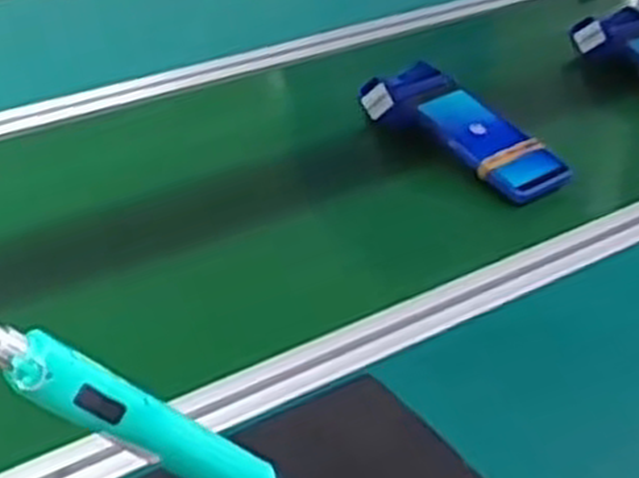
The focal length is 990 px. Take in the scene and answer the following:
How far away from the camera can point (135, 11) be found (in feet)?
4.878

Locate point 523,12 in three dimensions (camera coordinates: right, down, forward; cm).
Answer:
(28.9, -32.4, 143.5)

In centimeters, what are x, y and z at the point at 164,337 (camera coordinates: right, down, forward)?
(-24.3, 15.3, 152.3)

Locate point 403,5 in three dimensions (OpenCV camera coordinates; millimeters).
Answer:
(123, -347, 1476)

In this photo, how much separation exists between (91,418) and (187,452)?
0.195 feet

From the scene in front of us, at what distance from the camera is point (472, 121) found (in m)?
0.995

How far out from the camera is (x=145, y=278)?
4.805ft

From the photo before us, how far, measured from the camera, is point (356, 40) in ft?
4.948

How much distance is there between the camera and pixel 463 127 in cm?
98.6

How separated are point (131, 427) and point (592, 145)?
3.789 feet

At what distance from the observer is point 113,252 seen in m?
1.446

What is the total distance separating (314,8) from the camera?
1.476 meters

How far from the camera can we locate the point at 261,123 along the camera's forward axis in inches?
55.52

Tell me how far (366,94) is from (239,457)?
58.4cm

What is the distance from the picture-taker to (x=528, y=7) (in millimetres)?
1425
